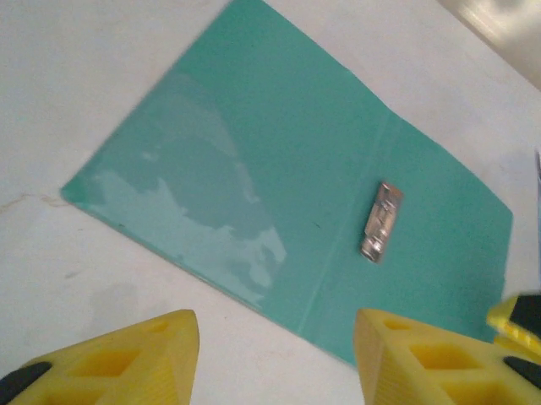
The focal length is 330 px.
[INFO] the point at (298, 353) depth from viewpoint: 12 inches
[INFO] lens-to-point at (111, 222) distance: 10 inches
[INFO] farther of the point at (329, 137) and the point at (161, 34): the point at (329, 137)
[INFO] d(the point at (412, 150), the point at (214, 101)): 10 inches
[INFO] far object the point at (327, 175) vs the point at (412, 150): the point at (412, 150)
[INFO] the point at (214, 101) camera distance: 13 inches
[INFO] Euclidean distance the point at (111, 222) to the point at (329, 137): 9 inches
